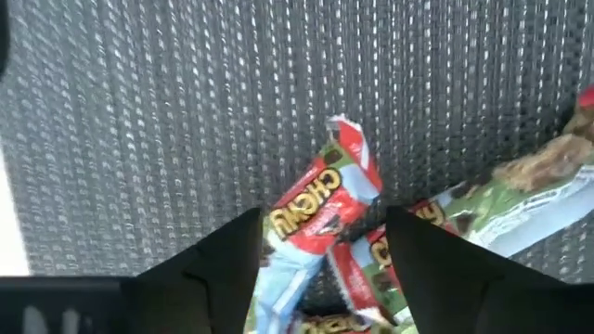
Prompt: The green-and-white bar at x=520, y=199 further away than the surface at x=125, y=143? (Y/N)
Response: N

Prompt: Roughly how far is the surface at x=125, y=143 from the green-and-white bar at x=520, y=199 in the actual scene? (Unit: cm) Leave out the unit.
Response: 16.9

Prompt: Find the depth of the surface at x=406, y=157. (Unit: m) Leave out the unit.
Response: 0.133

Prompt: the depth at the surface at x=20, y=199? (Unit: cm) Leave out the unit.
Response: 15.5

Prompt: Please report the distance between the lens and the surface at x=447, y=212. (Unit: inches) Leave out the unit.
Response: 4.5

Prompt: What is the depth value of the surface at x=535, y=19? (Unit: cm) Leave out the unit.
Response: 11.9

